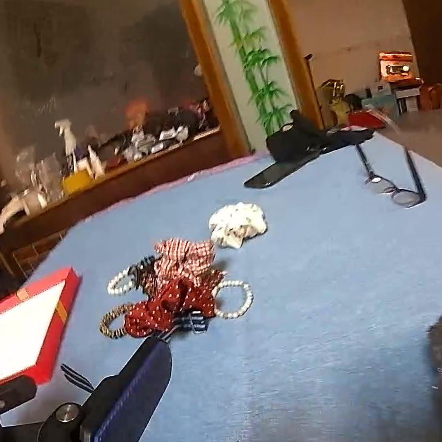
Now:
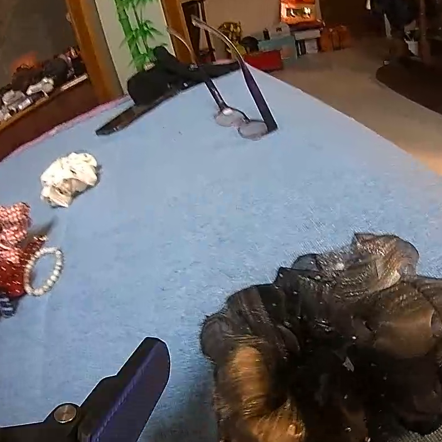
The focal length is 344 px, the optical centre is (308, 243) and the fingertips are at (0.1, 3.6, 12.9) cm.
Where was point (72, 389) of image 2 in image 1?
[290, 391]
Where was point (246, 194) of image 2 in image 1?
[414, 252]
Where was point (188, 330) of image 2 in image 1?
[391, 345]
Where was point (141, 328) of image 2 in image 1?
[347, 345]
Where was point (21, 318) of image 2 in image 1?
[216, 334]
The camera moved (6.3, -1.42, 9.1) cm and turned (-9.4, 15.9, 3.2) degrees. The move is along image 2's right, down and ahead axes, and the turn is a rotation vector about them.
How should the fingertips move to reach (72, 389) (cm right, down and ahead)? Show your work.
Same point in image 1: (290, 391)
Lens distortion: too large to triangulate
Depth by eye ~ 16.4 cm
Right of the camera ~ -14.9 cm
Down from the camera ~ 9.2 cm
From the fingertips = (right, down, depth) - fingertips = (-14.9, 9.2, 16.4) - (0.1, 3.6, 12.9) = (-15.0, 5.6, 3.5) cm
Between the fingers? no
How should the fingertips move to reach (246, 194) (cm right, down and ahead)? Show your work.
Same point in image 1: (414, 252)
Lens distortion: too large to triangulate
Depth by eye ~ 28.7 cm
Right of the camera = (x - centre x) * depth / focal length = (246 - 308) * 28.7 / 344 = -5.2 cm
Down from the camera = (y - centre y) * depth / focal length = (194 - 243) * 28.7 / 344 = -4.1 cm
From the fingertips = (right, down, depth) - fingertips = (-5.2, -4.1, 28.7) - (0.1, 3.6, 12.9) = (-5.3, -7.7, 15.8) cm
Between the fingers? no
